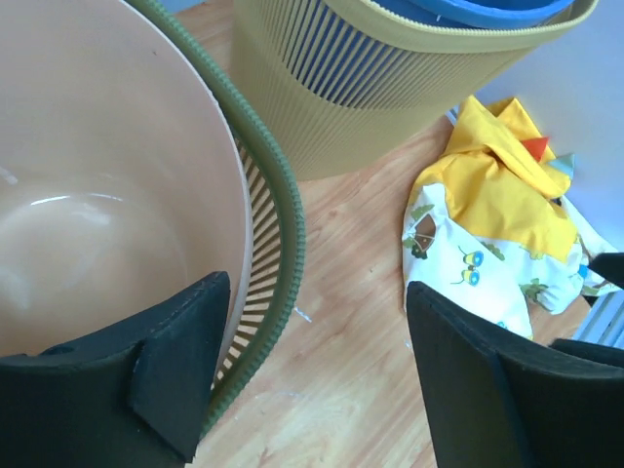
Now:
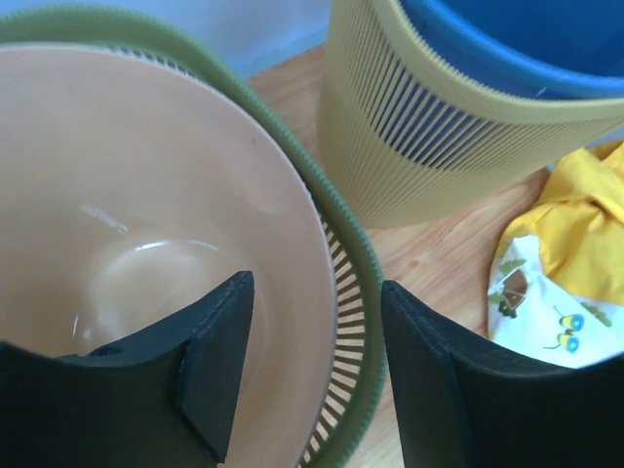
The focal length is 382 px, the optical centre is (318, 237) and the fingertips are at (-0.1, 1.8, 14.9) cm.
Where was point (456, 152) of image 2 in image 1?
[368, 86]
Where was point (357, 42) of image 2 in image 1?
out of view
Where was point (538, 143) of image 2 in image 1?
[441, 77]
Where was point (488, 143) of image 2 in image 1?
[396, 75]
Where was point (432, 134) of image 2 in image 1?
[343, 66]
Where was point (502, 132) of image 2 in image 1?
[406, 62]
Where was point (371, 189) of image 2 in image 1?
[291, 137]
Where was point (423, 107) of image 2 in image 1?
[333, 35]
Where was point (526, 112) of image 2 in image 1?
[426, 38]
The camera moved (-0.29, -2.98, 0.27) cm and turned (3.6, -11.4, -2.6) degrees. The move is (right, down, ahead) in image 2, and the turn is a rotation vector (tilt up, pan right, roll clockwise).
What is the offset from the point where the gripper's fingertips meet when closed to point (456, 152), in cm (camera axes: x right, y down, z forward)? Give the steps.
Same point in image 1: (368, 86)
Lens distortion: small
Corrected for the turn = (368, 86) rotated by (-3.6, 11.4, 2.6) degrees = (453, 111)
Shift in y = 111 - 152 = -41 px
Pixels from centre = 111 - 237 = -126 px
Depth = (focal length * move down - pixels from centre * move ahead) / shift = (382 * (-2.98) - (-126) * 0.27) / (-41) = (-1138.36 - (-34.02)) / (-41) = -1104.34 / (-41) = 26.9 cm
Right of the camera = (x - centre x) * depth / focal length = (456 - 318) * 26.9 / 382 = 9.7 cm
Down from the camera = (y - centre y) * depth / focal length = (152 - 237) * 26.9 / 382 = -6.0 cm
From the fingertips = (right, down, depth) - fingertips = (9.7, -6.0, 26.9) - (-0.1, 1.8, 14.9) = (9.8, -7.8, 12.0) cm
Between the fingers? no
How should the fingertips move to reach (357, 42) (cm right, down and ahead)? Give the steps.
Same point in image 1: out of view, so can't triangulate
Depth ≈ 27.2 cm
Right of the camera = (x - centre x) * depth / focal length = (357 - 318) * 27.2 / 382 = 2.8 cm
Down from the camera = (y - centre y) * depth / focal length = (42 - 237) * 27.2 / 382 = -13.9 cm
From the fingertips = (right, down, depth) - fingertips = (2.8, -13.9, 27.2) - (-0.1, 1.8, 14.9) = (2.9, -15.7, 12.3) cm
Between the fingers? no
